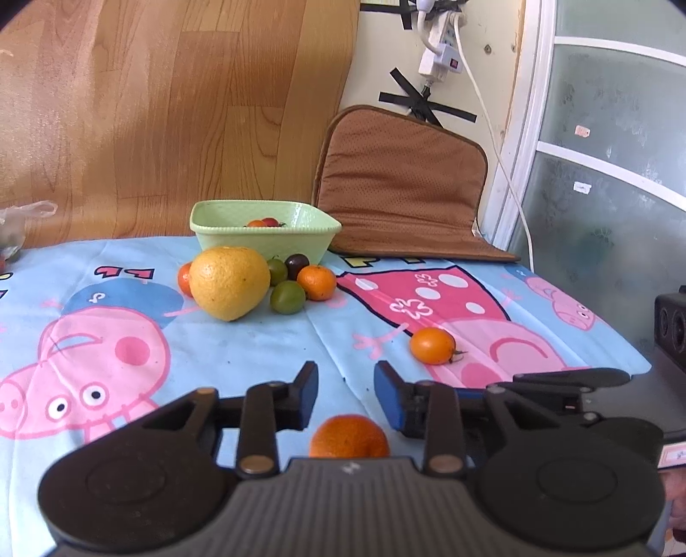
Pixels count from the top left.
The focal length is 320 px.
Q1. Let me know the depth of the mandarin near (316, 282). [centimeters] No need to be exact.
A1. 29 cm

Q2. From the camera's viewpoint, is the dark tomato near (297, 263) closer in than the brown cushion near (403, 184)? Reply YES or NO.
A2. YES

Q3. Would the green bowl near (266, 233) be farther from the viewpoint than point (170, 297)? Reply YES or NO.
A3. YES

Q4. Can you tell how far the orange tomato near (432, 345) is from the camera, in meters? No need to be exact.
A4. 0.24 m

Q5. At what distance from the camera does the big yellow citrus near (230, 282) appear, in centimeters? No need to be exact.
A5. 22 cm

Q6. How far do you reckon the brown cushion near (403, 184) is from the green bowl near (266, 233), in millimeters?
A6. 337 mm

